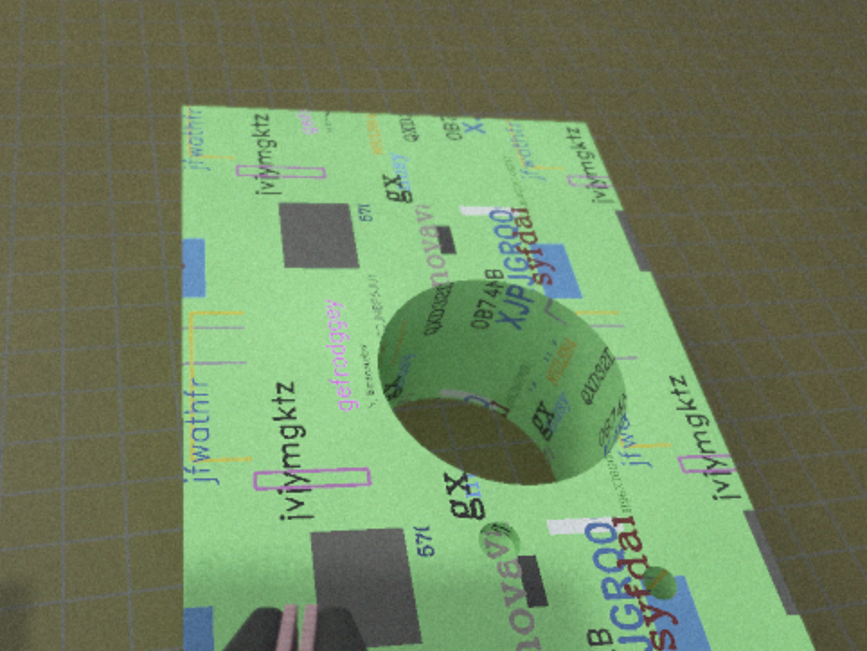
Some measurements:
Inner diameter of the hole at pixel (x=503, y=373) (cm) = 5.5
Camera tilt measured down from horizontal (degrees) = 48
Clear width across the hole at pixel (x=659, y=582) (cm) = 0.7
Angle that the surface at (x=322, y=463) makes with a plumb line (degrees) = 90
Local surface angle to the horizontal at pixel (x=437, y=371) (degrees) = 90
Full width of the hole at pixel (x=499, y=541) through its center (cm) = 0.8
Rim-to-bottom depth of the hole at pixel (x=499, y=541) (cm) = 0.3
